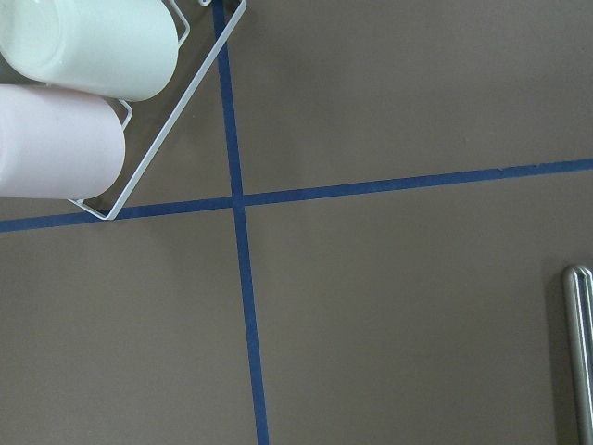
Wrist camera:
**How far apart, point to point, are the surface at <190, 24> and the surface at <356, 350>? A rough figure will do.**
Around 32 centimetres, point to point.

**Measure the straight-line distance from the surface at <53, 378> to the surface at <182, 328>. A rough figure will do.**
They're about 12 centimetres apart.

**How much distance lies between the surface at <492, 62> and the surface at <7, 51>, point to point? A rough figure will do.**
Looks like 37 centimetres.

